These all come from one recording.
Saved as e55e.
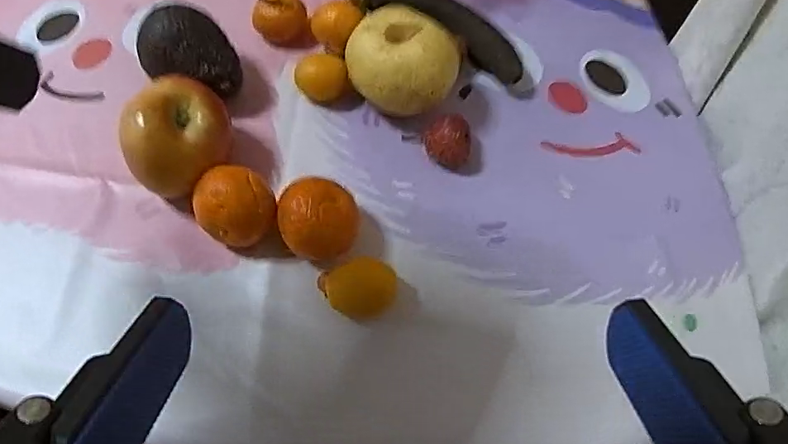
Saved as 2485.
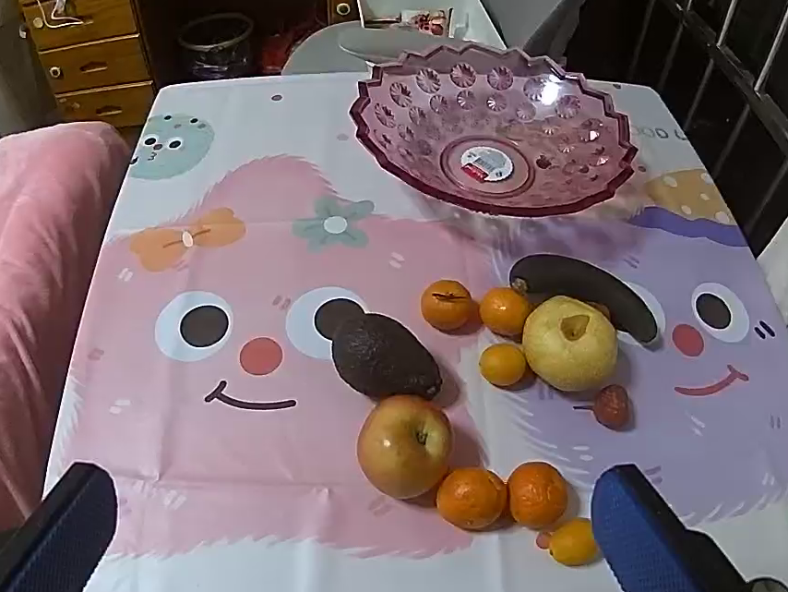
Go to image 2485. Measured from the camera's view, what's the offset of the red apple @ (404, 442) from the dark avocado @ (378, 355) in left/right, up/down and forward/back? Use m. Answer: right by 0.014 m, down by 0.051 m and back by 0.043 m
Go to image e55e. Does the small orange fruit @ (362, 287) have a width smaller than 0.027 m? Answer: no
